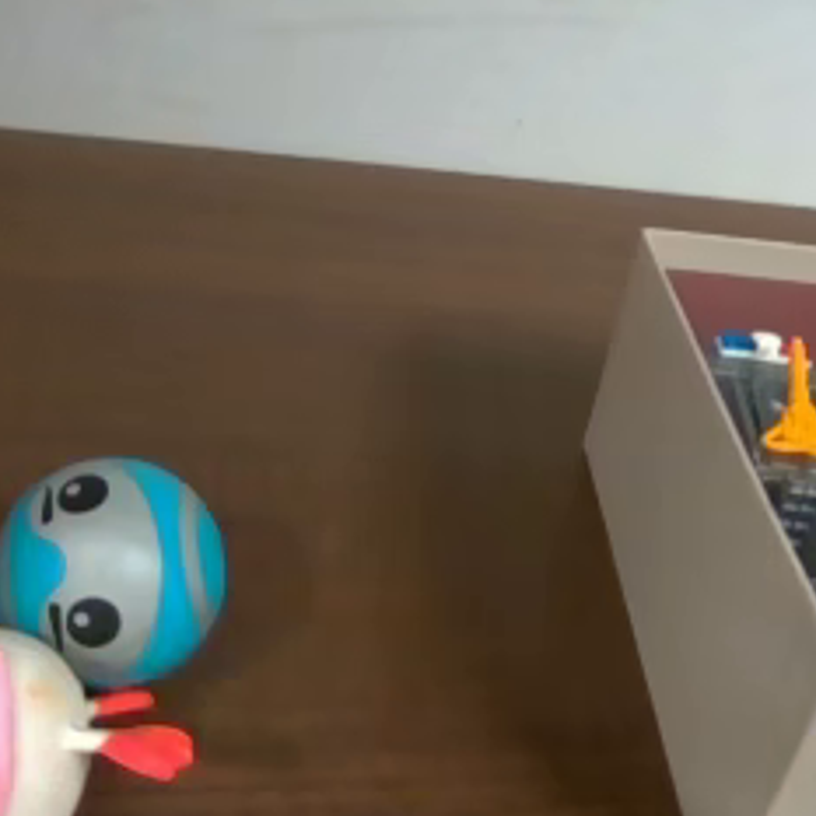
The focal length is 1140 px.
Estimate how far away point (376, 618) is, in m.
0.340
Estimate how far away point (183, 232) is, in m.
0.530
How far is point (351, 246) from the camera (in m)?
0.541
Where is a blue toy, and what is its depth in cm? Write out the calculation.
Position in the image: (106, 576)
Edge pixels: (21, 502), (204, 631)
Size in pixels = √((204 − 21)² + (631 − 502)²) = 224 px
True size ≈ 5.5 cm
Distance = focal length × true size / size in pixels = 1140 × 5.5 / 224 = 28.0 cm
